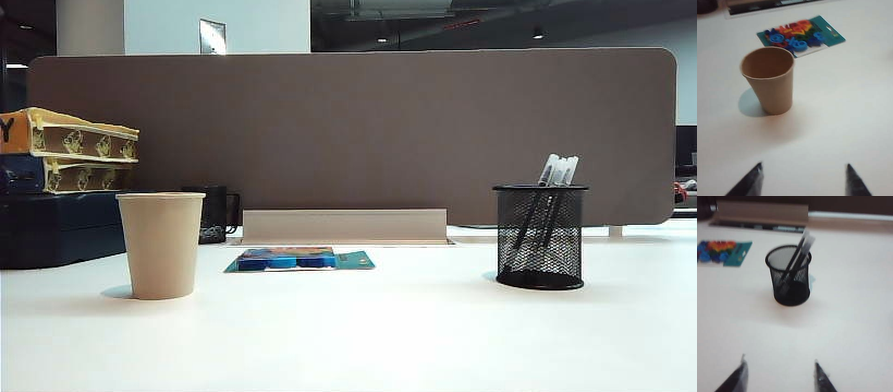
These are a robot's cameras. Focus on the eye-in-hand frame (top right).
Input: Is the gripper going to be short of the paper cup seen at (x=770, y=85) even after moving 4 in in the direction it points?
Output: yes
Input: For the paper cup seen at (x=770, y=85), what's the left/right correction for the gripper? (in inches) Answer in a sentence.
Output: I need to move sideways to line up with the paper cup seen at (x=770, y=85), and the move is 2.6 in left.
